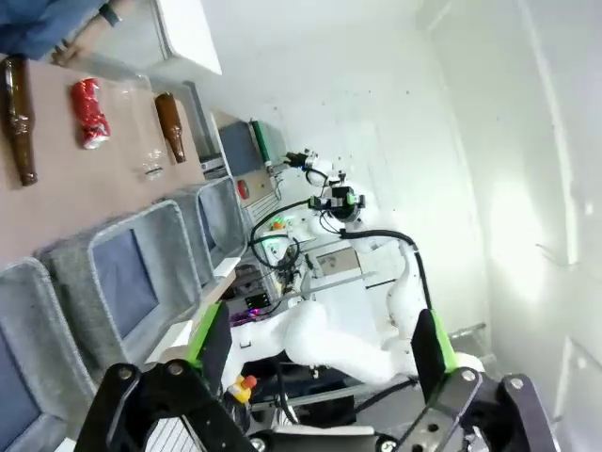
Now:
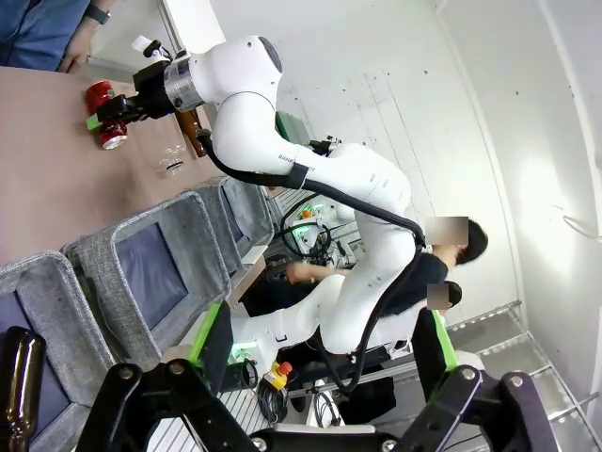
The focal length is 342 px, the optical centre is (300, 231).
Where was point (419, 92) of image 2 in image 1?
[399, 112]
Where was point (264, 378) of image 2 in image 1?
[228, 390]
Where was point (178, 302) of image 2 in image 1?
[148, 313]
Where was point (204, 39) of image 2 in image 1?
[193, 41]
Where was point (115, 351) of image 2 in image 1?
[86, 363]
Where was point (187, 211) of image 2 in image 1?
[164, 219]
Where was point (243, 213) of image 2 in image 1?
[217, 223]
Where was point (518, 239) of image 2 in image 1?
[487, 263]
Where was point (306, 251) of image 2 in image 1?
[274, 263]
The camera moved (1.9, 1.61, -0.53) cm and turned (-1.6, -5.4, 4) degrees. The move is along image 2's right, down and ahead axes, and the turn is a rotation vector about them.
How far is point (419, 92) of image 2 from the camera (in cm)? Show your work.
Match in image 1: (399, 112)
Lens distortion: too large to triangulate
Depth by eye ≈ 294.8 cm
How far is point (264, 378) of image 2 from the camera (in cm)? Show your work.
Match in image 1: (228, 390)
Lens distortion: too large to triangulate
Depth by eye ≈ 108.0 cm
